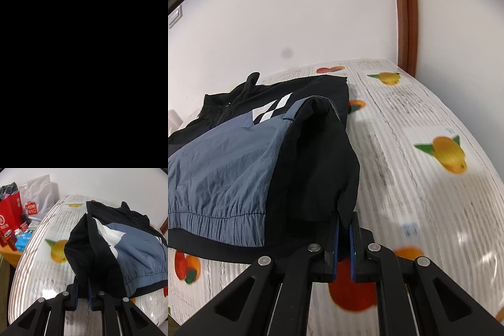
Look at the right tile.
- which is nearer, the jacket at pixel (219, 165) or pixel (223, 194)
= pixel (223, 194)
- Give the range difference of pixel (279, 71) relative to pixel (245, 230). Measure in inches. Leave out the unit.
= 13.6
- How far from the jacket at pixel (219, 165) is pixel (383, 133) in inches? Leave out the unit.
= 7.6
- Say which is more distant from the camera: pixel (383, 133) or pixel (463, 193).
= pixel (383, 133)
- Pixel (223, 194) from pixel (245, 230), distance in inches? Leave out the unit.
= 1.9
- Say whether pixel (252, 223) is located less than 2 in from the camera that shot this.
= nope
- Pixel (252, 223) from pixel (226, 248), distance in inches? Leave out the unit.
= 2.4
